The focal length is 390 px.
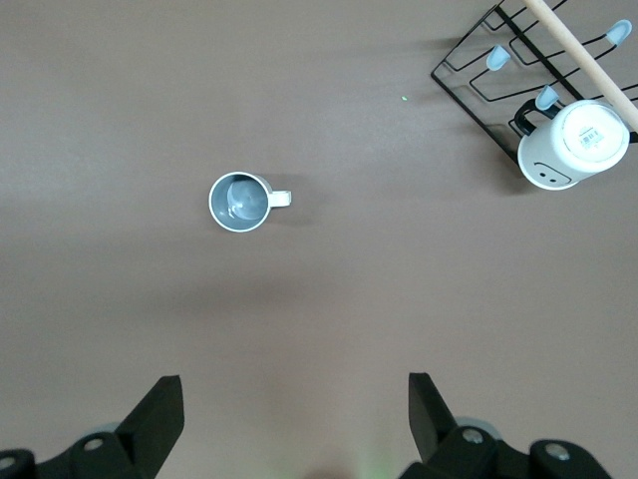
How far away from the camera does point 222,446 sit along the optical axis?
700 mm

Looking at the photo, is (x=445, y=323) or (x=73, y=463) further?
(x=445, y=323)

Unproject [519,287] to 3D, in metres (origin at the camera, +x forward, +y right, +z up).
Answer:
(0.634, 0.328, -0.077)

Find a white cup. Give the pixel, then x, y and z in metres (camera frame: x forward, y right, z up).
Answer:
[575,146], at (0.442, 0.294, 0.110)

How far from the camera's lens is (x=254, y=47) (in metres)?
0.571

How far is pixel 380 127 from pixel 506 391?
1.648ft

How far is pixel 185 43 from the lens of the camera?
57.1 centimetres

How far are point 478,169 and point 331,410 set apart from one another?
1.570ft

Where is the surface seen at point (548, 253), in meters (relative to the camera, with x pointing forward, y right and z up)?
(0.622, 0.369, -0.021)

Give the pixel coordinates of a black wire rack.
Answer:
[478, 60]

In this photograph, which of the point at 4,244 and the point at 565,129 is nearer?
the point at 565,129

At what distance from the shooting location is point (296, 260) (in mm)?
633

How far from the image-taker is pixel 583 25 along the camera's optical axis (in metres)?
0.554

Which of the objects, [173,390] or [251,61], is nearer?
[173,390]

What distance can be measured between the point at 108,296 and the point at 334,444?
474 millimetres

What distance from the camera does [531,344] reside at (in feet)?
2.140

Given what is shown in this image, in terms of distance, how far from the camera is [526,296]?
0.636 meters

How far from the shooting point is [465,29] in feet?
1.839

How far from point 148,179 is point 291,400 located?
1.465 ft
